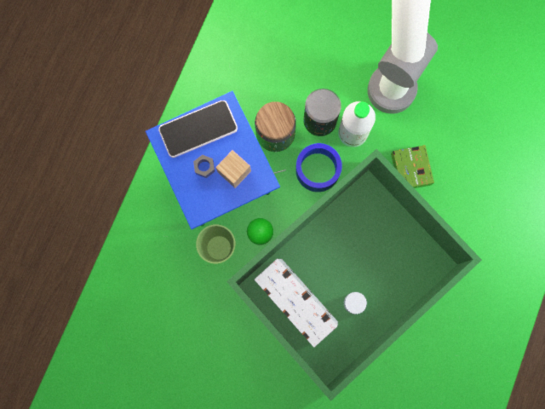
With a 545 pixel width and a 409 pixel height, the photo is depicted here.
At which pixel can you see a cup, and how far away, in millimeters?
(215, 244), 1416 millimeters

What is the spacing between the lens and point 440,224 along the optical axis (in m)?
1.30

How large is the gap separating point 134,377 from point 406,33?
867 millimetres

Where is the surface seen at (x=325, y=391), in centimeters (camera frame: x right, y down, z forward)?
(10.1, 35.3, 124.9)

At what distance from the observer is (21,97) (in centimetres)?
212.1

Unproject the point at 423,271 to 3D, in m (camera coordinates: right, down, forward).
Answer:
(0.321, 0.142, 1.402)

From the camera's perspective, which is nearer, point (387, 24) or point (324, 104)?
point (324, 104)

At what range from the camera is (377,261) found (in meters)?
1.41

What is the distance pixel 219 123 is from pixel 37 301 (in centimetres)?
101.6

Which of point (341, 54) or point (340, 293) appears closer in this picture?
point (340, 293)

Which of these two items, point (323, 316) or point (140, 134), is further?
point (140, 134)

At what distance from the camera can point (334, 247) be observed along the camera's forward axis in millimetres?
1413

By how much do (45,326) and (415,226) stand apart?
3.904 ft

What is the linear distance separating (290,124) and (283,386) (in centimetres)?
54.0

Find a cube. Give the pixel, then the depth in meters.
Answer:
(233, 169), 1.277 meters

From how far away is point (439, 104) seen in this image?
146.9cm

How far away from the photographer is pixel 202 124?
1333mm

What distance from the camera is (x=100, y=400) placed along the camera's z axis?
136.6 centimetres

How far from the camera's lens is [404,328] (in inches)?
49.90
